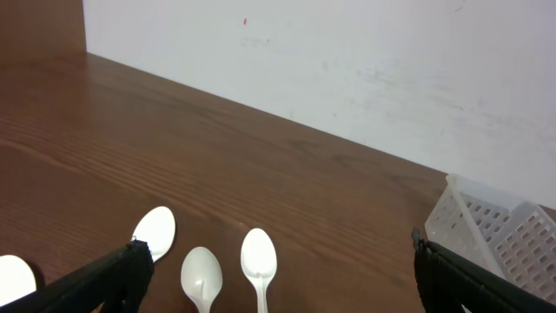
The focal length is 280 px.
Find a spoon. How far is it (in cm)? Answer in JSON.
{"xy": [259, 262], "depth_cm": 28.1}
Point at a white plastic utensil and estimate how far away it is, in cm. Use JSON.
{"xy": [155, 229], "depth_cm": 27.8}
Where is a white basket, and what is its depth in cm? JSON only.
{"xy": [489, 225], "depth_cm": 38.9}
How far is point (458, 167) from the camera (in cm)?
59.8
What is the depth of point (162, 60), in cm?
60.5
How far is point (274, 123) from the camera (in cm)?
57.9
